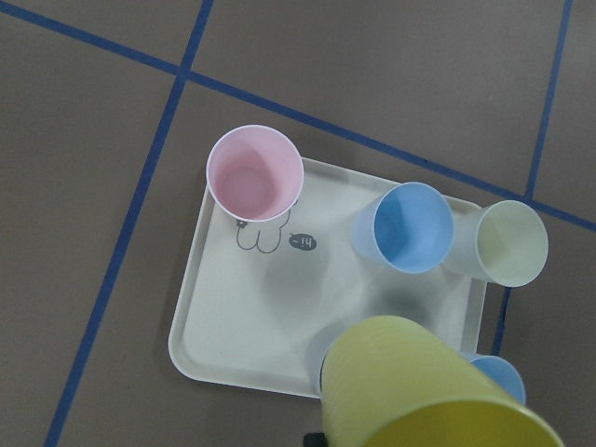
**Question:** How much distance separates the camera from the surface at (325, 82)?
**Answer:** About 17.8 inches

**Question:** Can you measure the pink cup at (253, 175) to the cream tray at (248, 316)?
**Answer:** About 5.3 inches

**Question:** how far away is the surface at (123, 14) from the camera in this shot
**Answer:** About 16.2 inches

**Question:** How far is the pale green cup at (508, 242) located from the surface at (325, 82)?
**Answer:** About 9.7 inches

**Question:** From this vantage point, how far off is the cream tray at (248, 316)?
**Answer:** About 16.2 inches

